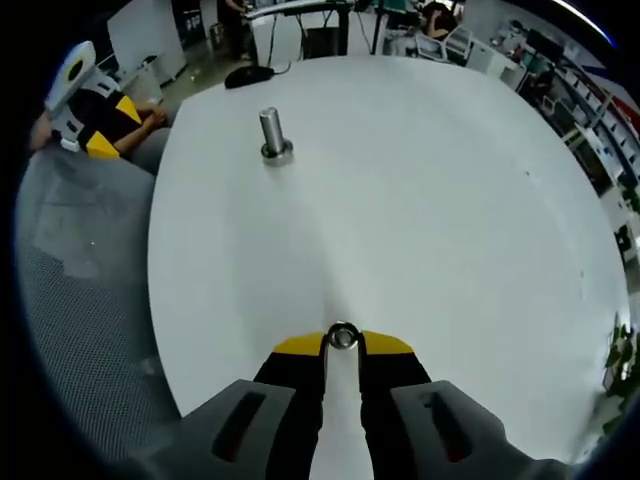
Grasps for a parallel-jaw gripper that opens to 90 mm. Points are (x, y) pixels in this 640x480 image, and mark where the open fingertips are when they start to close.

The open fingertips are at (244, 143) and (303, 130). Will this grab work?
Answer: Yes

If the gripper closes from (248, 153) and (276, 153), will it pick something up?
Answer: No

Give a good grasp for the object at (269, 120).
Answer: [[251, 138], [295, 131]]

